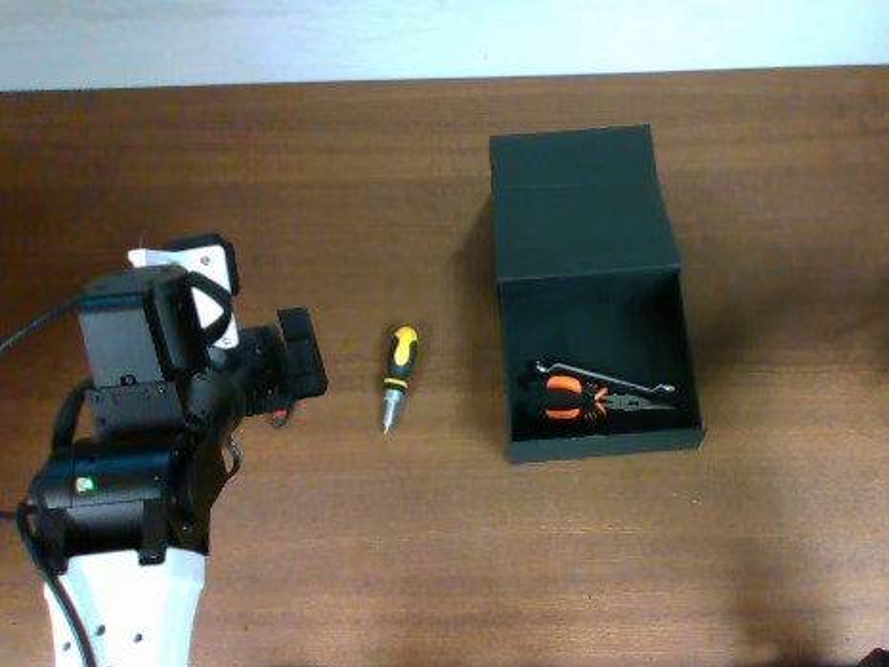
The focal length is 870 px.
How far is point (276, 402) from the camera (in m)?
0.63
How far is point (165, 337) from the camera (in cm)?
50.0
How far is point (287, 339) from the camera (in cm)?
64.2
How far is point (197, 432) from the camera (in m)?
0.50
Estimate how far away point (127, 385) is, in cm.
48.7
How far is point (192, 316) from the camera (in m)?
0.52
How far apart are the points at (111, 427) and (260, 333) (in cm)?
13.7
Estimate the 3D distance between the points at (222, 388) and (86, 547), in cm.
14.9
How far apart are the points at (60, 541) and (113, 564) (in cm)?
3.1
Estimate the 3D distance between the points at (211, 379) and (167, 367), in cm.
6.4
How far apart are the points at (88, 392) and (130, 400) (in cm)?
2.3
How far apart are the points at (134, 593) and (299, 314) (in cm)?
25.4
